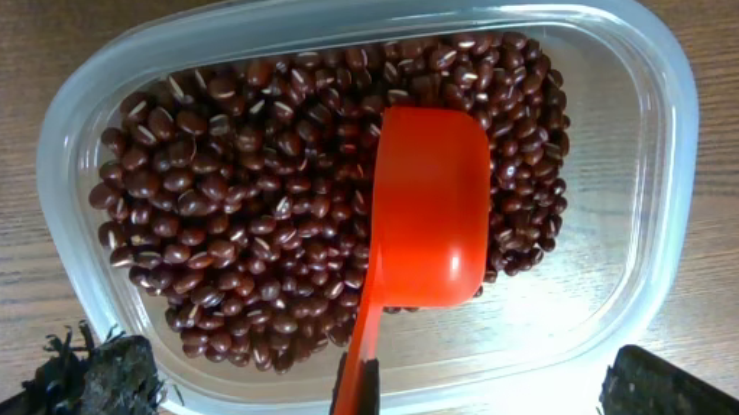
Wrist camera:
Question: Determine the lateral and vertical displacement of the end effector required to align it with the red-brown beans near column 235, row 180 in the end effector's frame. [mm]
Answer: Left 41 mm and up 22 mm.

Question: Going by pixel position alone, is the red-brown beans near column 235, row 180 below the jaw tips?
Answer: No.

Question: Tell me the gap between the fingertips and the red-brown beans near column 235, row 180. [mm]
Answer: 63 mm.

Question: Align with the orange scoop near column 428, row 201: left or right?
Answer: Right.

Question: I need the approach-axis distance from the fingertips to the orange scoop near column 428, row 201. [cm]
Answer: 4 cm.

